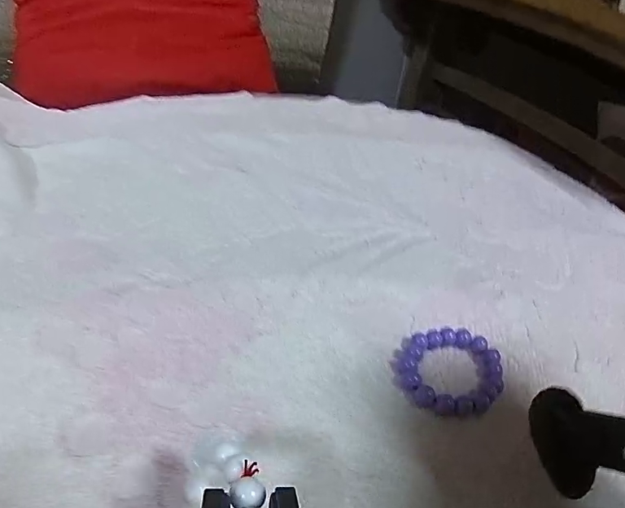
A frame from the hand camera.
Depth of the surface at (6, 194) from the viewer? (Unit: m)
0.314

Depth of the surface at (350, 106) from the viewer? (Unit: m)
0.644

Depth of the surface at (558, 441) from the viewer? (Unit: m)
0.144

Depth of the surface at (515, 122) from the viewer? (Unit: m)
0.962

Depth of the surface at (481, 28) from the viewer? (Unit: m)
1.056

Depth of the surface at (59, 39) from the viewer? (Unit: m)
0.623

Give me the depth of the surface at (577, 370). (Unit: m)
0.263

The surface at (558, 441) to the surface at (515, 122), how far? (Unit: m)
0.950

